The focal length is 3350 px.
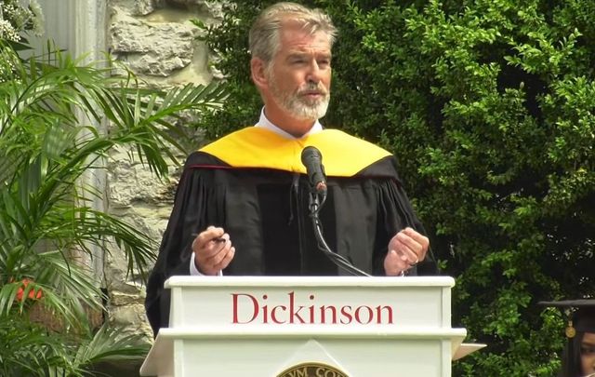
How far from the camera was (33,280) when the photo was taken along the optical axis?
41.8 feet

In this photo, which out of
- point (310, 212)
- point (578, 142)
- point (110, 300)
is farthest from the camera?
point (110, 300)

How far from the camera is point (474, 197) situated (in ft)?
41.0

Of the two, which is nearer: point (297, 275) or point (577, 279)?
point (297, 275)

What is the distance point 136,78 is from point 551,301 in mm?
2487

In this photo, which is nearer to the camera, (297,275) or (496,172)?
(297,275)

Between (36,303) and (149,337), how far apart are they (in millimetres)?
1630

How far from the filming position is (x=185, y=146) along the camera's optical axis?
15070mm

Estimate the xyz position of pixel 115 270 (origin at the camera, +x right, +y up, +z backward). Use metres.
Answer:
(-0.84, -0.38, -15.53)

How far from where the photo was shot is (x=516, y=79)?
12789mm

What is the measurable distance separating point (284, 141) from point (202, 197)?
398mm

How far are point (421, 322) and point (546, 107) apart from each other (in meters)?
4.37

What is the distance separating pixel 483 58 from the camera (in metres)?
12.7

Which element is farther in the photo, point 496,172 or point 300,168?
point 496,172

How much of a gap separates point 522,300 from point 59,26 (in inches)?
167

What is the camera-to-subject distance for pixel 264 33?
33.5ft

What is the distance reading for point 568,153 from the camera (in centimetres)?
1194

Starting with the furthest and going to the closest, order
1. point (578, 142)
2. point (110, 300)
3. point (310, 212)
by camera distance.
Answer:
point (110, 300)
point (578, 142)
point (310, 212)

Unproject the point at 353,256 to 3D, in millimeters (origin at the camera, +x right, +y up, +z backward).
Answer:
(165, -199, -9828)

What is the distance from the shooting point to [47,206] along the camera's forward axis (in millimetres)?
12625

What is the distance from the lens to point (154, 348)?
831 centimetres

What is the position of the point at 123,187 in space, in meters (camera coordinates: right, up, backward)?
(-0.81, 0.00, -15.52)

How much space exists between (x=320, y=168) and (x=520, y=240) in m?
3.45
